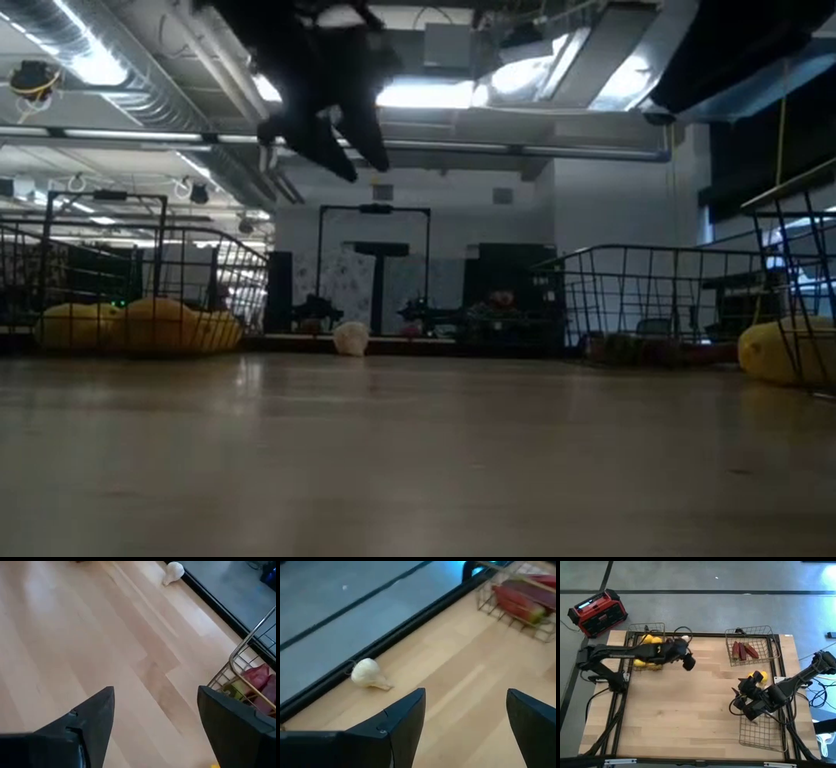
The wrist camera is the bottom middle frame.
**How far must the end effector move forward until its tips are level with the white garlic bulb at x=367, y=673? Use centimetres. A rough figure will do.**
18cm ahead.

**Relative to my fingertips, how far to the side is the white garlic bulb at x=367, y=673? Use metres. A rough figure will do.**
I'd say 0.14m to the left.

